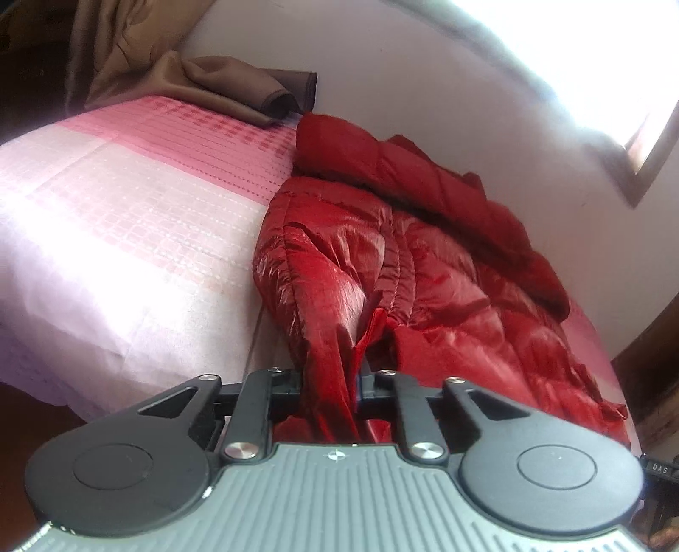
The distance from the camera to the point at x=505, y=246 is 417mm.
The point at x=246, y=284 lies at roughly 194mm from the camera.
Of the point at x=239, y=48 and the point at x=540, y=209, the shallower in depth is the point at x=239, y=48.
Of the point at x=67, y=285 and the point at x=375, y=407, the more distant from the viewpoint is the point at x=67, y=285.
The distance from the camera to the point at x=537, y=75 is 446mm.
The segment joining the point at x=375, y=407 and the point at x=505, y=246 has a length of 410mm.
